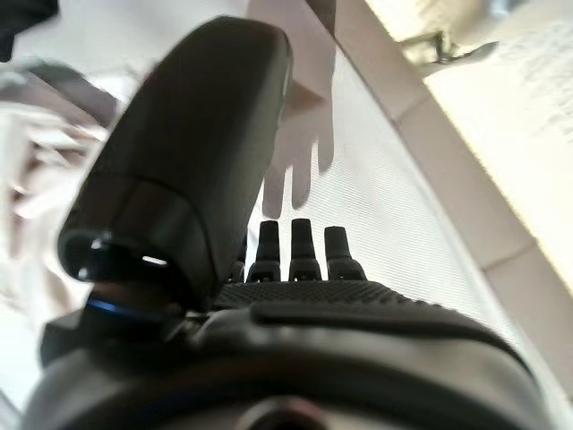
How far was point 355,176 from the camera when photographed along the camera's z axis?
0.30 metres

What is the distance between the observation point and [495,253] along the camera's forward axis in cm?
38.4

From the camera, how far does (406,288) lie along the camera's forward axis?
28.7 cm

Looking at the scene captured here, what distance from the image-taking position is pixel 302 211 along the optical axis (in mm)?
275

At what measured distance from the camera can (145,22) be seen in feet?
0.88

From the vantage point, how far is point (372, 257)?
0.941 ft

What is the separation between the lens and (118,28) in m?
0.26

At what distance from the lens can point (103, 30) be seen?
259mm

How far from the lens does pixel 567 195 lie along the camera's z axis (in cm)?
44.2
